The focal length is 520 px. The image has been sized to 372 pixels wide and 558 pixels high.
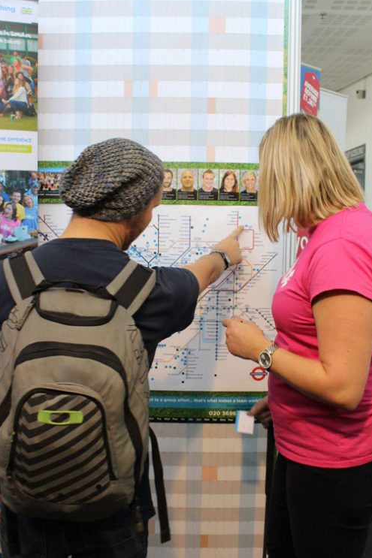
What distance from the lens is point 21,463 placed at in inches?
35.1

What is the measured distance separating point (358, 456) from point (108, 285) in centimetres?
66

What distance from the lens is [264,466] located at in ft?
5.75

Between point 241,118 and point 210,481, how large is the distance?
3.92 ft

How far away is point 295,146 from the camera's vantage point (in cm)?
116

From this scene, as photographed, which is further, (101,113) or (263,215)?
(101,113)

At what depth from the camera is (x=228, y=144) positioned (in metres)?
1.66

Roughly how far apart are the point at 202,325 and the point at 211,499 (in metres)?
0.60

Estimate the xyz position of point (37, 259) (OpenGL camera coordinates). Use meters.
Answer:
(-0.28, 0.04, -0.97)

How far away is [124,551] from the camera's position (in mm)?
1024

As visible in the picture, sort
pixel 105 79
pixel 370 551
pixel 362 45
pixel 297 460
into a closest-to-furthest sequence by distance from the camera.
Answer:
pixel 297 460 < pixel 105 79 < pixel 370 551 < pixel 362 45

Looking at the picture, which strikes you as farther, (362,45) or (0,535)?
(362,45)

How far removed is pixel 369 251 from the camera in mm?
1021

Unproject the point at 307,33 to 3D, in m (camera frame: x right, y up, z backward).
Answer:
(1.26, 2.55, -5.51)

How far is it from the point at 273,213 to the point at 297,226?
7 centimetres

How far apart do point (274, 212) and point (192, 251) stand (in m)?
0.53

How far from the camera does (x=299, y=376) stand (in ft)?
3.44

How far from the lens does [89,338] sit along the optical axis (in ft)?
2.88

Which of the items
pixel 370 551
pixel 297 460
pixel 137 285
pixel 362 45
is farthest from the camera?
pixel 362 45

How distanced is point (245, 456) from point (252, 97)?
117cm

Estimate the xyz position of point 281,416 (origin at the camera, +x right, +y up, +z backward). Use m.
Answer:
(0.22, -0.32, -1.22)

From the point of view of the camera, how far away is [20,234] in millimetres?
1544

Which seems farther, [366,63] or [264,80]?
[366,63]
